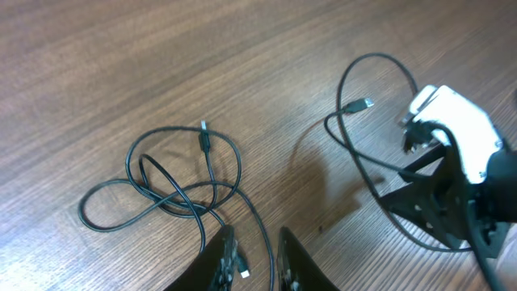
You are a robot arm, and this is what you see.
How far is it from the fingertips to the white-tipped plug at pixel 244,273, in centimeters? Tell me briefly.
Around 18.0 cm, I'd say.
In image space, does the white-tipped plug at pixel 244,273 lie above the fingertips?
No.
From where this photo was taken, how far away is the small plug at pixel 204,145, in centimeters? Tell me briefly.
Approximately 26.3 cm.
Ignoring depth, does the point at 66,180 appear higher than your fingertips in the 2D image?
Yes.
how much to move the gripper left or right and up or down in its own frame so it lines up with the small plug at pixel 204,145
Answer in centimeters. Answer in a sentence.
The gripper should go 5.4 cm left and 4.3 cm down.
